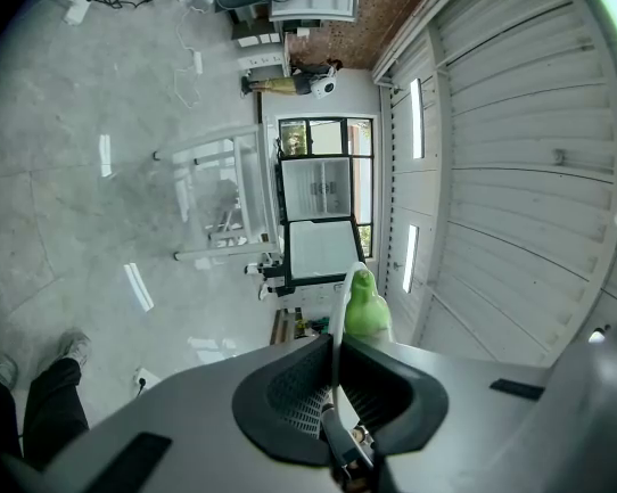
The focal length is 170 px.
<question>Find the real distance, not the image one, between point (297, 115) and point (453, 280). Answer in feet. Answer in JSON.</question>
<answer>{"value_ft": 14.0}</answer>
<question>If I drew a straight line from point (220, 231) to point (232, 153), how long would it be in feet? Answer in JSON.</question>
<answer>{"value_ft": 2.6}</answer>
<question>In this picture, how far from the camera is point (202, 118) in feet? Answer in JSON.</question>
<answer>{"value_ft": 4.4}</answer>
